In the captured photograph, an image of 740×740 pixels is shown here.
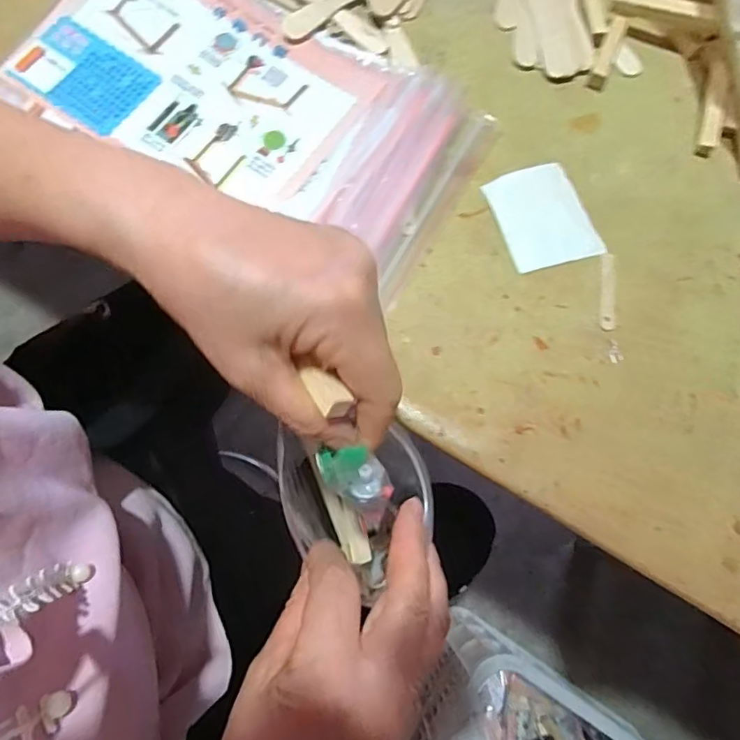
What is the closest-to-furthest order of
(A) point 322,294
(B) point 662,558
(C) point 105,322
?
(A) point 322,294, (B) point 662,558, (C) point 105,322

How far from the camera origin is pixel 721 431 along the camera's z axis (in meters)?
0.30

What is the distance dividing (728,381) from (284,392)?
259 mm

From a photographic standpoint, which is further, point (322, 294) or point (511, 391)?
point (511, 391)

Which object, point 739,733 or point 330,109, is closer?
point 330,109

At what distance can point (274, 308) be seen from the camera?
0.636 feet

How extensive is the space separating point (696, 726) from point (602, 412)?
0.99m

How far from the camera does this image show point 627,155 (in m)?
0.35

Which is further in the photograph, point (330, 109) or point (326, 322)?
point (330, 109)

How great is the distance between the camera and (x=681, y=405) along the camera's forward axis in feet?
1.00

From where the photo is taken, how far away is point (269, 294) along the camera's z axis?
0.639 ft

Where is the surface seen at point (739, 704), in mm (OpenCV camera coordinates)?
(627, 566, 910)

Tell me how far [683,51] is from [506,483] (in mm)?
332

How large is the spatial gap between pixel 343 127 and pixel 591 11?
0.20 meters

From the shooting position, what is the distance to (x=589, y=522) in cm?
28.2

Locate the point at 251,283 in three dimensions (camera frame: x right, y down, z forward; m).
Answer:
(-0.043, -0.032, 0.196)

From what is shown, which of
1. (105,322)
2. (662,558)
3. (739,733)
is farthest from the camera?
(739,733)

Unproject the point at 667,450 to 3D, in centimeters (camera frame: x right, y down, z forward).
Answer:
(16.5, 4.5, 29.9)

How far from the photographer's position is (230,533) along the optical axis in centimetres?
47.5

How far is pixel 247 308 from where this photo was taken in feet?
0.64

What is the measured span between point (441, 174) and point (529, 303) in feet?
0.32

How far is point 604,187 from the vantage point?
0.34m

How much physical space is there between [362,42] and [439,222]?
14.3cm
